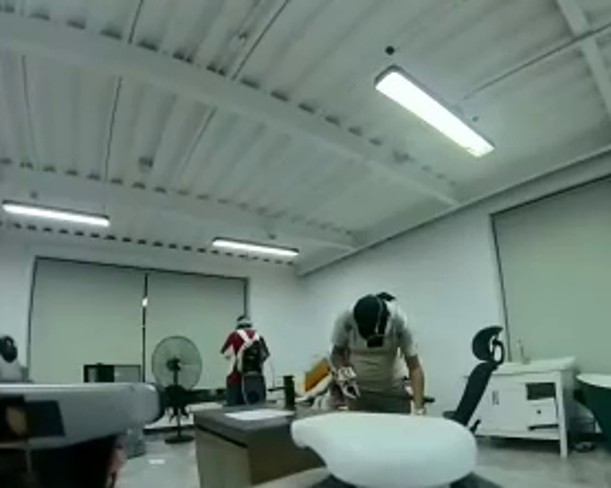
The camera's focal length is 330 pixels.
For this image, determine the depth of the spot at pixel <341, 106>. [centimetres] Tell me briefly. 261 cm, roughly.
Which is closer: the spot at pixel <326, 291>, the spot at pixel <579, 319>? Tell me briefly. That's the spot at pixel <579, 319>.
Find the distance between the spot at pixel <231, 207> and the spot at pixel <341, 106>. [centimetres] Tell me briefly. Around 217 cm.
At what distance from the camera does the spot at pixel <451, 141> appear in centimetres? Tell me briefly. Looks like 289 cm.
From where this photo was taken, how far away is the spot at pixel <231, 207> in centimetres? Tell me briefly. About 432 cm from the camera.
depth of the spot at pixel <282, 264>
[centimetres] Tell me briefly. It's 631 cm away.
